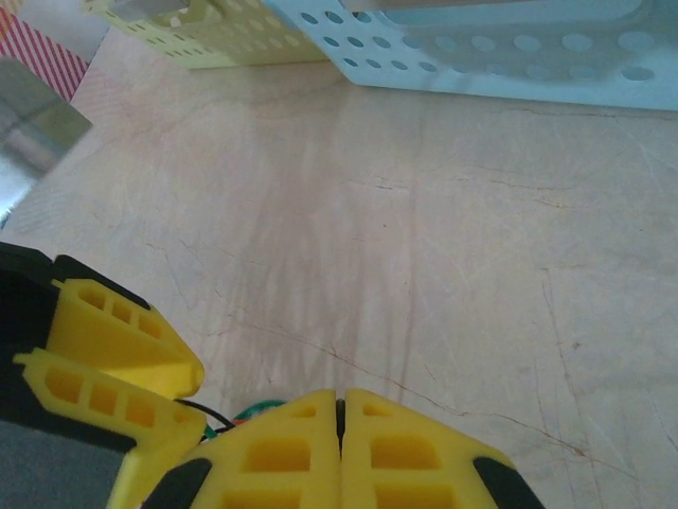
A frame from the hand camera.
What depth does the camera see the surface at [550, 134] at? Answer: Roughly 15.7 cm.
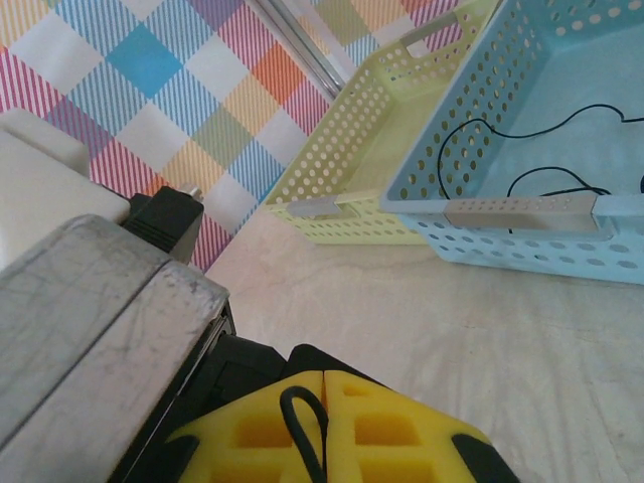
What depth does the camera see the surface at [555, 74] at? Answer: Roughly 38.1 cm.
